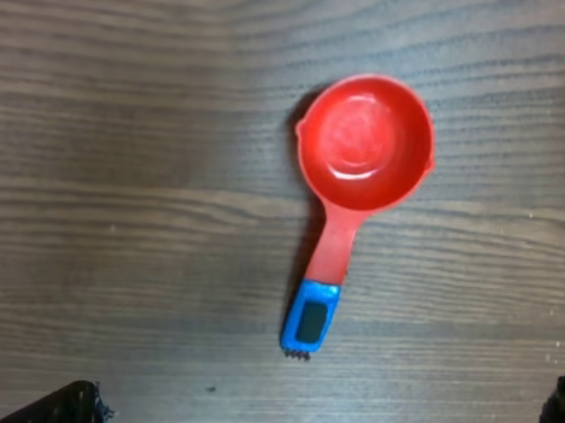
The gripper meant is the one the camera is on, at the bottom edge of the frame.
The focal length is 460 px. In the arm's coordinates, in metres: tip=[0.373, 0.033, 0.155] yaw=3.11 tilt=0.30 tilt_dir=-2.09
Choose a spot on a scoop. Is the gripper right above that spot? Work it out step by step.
Scoop: at (362, 131)
Spot straight below the gripper: (285, 250)
Offset right in the picture: about 0.039 m
Offset up in the picture: about 0.064 m
Picture right, in the arm's axes = (cos(yaw), sin(yaw)) = (cos(3.11), sin(3.11)) = (-1.000, 0.032)
Picture up, in the arm's axes = (-sin(yaw), cos(yaw)) = (-0.032, -1.000)
Move = offset right * picture right + offset up * picture up = 0.039 * (-1.000, 0.032) + 0.064 * (-0.032, -1.000) = (-0.041, -0.063) m
New position = tip + move = (0.373, 0.033) + (-0.041, -0.063) = (0.332, -0.030) m
Distance to move = sqrt((-0.041)^2 + (-0.063)^2) = 0.075 m
Lined up (within 0.02 m)? 0.075 >= 0.02, so no
